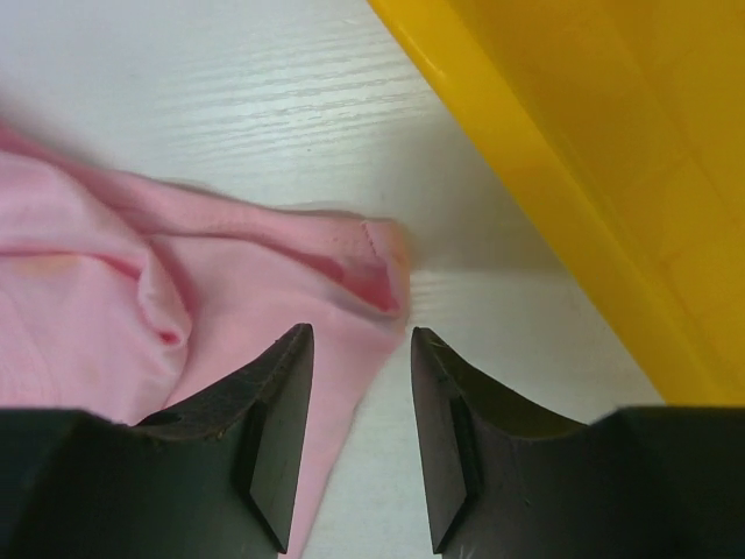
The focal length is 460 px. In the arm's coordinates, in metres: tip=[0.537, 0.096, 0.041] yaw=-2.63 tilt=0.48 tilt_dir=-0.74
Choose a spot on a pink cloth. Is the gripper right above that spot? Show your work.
Pink cloth: pixel (143, 288)
Where the gripper would land: (377, 289)
Gap right in the picture ≈ -0.099 m
Gap up in the picture ≈ -0.005 m
Picture right, in the arm's axes = (cos(yaw), sin(yaw)) = (cos(-2.63), sin(-2.63)) = (-0.872, -0.490)
Picture up, in the arm's axes = (-sin(yaw), cos(yaw)) = (0.490, -0.872)
Move = gap right · picture right + gap up · picture up = -0.099 · (-0.872, -0.490) + (-0.005) · (0.490, -0.872) = (0.084, 0.053) m
Target = tip + move = (0.537, 0.096) + (0.084, 0.053) = (0.621, 0.149) m
Distance to move = √(0.084² + 0.053²) = 0.099 m
Lined up (within 0.02 m)? 0.099 ≥ 0.02, so no
